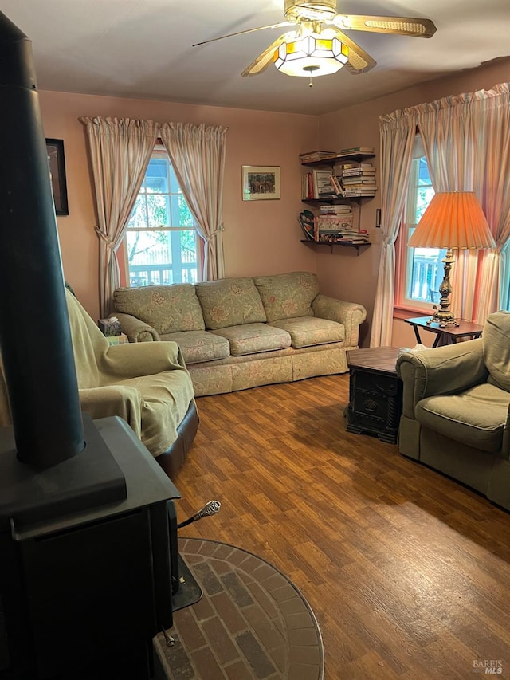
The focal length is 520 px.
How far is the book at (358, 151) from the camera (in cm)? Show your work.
Endpoints: (337, 152), (374, 153)
Actual size ≈ 32.2 cm
Size in the image = √((374 − 337)² + (153 − 152)²) = 37 px
Depth = focal length × actual size / size in the image = 520 × 32.2 / 37 = 452.5 cm
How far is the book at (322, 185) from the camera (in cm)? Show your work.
Endpoints: (324, 169), (324, 197)
Actual size ≈ 27.2 cm
Size in the image = 197 − 169 = 28 px
Depth = focal length × actual size / size in the image = 520 × 27.2 / 28 = 505.1 cm
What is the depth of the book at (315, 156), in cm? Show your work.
Endpoints: (299, 158), (336, 153)
Actual size ≈ 35.8 cm
Size in the image = √((336 − 299)² + (158 − 153)²) = 37 px
Depth = focal length × actual size / size in the image = 520 × 35.8 / 37 = 503.1 cm
